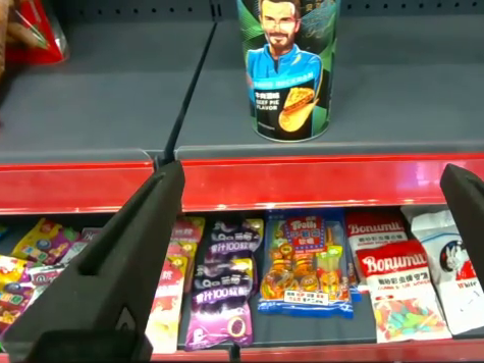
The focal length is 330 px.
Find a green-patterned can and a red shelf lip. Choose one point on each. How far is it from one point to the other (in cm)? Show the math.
Green-patterned can: at (286, 26), depth ≈ 18.9 cm
Red shelf lip: at (232, 184), depth ≈ 23.4 cm
Gap across the image ≈ 9.7 cm
Depth gap = 23.4 - 18.9 = 4.5 cm
Total distance = sqrt(gap across the image^2 + depth gap^2) = sqrt(9.7^2 + 4.5^2) = 10.7 cm
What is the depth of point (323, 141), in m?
0.24
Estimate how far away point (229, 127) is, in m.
0.25
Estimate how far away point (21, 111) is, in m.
0.28
